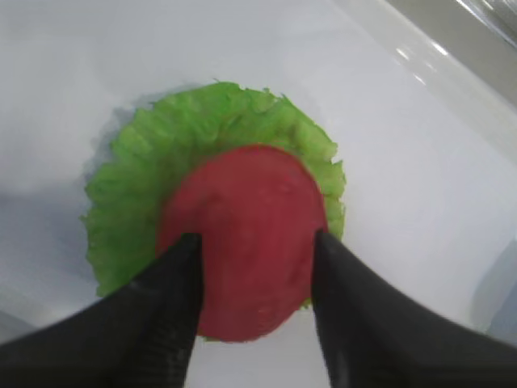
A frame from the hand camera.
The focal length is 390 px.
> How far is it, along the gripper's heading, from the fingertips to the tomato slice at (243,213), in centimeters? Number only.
1.3
